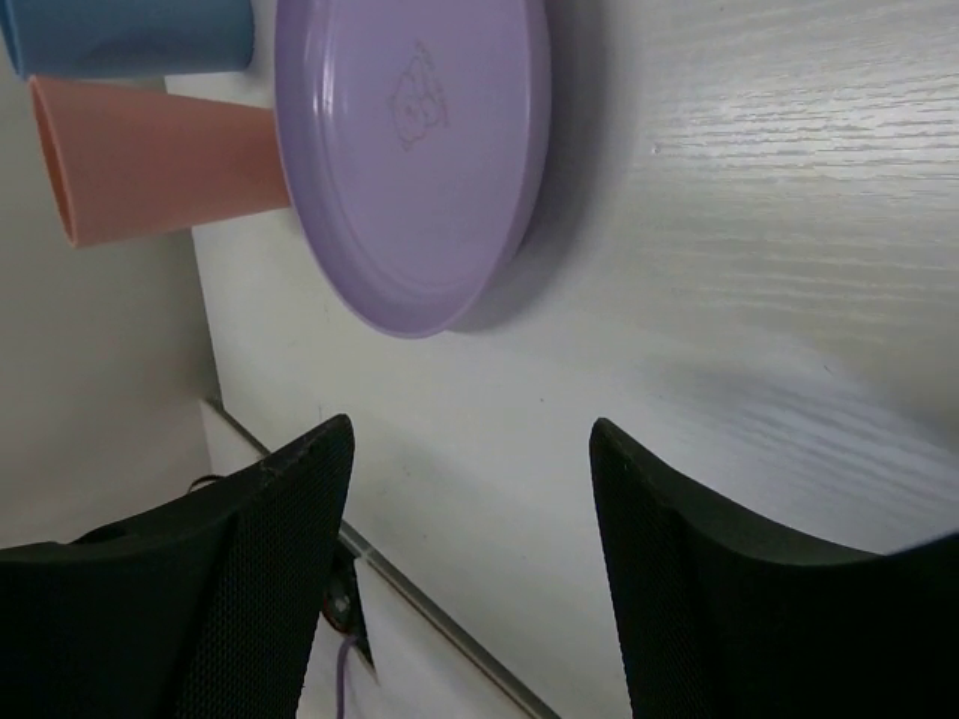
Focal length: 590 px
To end up at the purple plate seen at (414,101), should the blue cup seen at (65,38) be nudged left or right?

right

Would 10 in of travel straight ahead put the fingertips further forward than the purple plate seen at (414,101)? True or false?

true

Does a forward move of 7 in take the gripper's fingertips past the blue cup seen at (65,38)? True or false?

false

